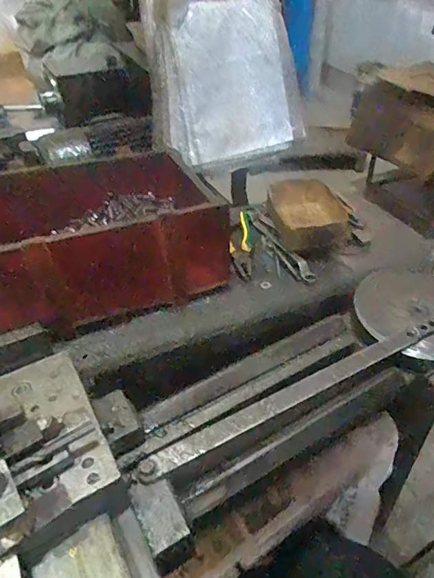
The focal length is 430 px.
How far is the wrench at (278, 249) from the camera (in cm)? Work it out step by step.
Edge pixels: (245, 211), (311, 283)
Actual size across the line of sight ≈ 18.9 cm
Size in the image = √((311 − 245)² + (283 − 211)²) = 98 px
Distance = focal length × actual size ÷ size in the image = 430 × 18.9 ÷ 98 = 82.9 cm
